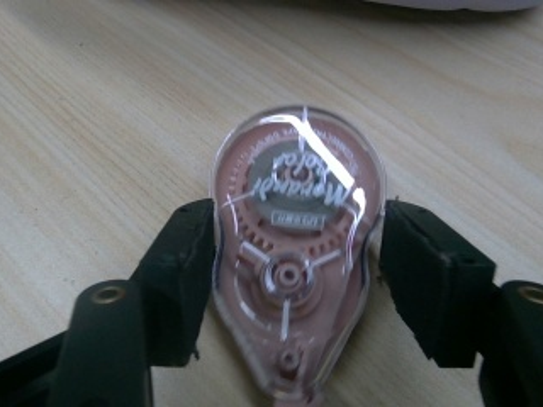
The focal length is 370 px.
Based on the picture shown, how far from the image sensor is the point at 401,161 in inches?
4.85

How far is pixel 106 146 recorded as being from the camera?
124 mm

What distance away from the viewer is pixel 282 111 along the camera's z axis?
0.10 m

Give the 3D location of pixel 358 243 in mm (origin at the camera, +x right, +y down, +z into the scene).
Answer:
(21, 10, 89)

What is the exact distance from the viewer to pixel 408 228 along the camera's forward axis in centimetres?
8.1

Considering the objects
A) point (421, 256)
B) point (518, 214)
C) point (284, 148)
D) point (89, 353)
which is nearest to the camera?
point (89, 353)

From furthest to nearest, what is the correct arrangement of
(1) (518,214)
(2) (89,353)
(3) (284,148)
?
(1) (518,214) > (3) (284,148) > (2) (89,353)

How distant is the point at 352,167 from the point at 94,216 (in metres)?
0.08

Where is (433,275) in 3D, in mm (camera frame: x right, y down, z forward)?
(31, 14, 71)

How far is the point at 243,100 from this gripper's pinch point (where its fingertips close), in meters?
0.05

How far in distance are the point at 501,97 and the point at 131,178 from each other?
134mm

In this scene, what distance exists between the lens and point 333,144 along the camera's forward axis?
9.6 cm

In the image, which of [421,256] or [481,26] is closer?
[421,256]

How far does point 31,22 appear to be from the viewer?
0.486ft

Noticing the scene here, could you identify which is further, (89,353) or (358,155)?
(358,155)

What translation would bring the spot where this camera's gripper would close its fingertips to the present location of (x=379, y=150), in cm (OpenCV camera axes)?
(2.9, -2.7, 1.2)

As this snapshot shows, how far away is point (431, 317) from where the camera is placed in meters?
0.07

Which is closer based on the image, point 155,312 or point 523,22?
point 155,312

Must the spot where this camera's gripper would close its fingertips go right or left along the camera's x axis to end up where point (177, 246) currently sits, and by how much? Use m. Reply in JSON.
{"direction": "left", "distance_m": 0.026}

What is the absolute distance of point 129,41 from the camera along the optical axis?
14.2 cm

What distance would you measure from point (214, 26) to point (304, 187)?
9.1cm

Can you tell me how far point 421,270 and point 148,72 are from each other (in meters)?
0.12

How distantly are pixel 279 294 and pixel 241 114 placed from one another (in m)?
0.07

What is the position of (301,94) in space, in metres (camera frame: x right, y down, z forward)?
(0.011, -0.040, 0.133)

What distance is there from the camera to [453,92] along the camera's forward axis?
0.14 metres

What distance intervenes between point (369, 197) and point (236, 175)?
0.112ft

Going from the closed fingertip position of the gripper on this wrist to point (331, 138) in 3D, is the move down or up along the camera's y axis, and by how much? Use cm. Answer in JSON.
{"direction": "up", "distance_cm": 2.6}
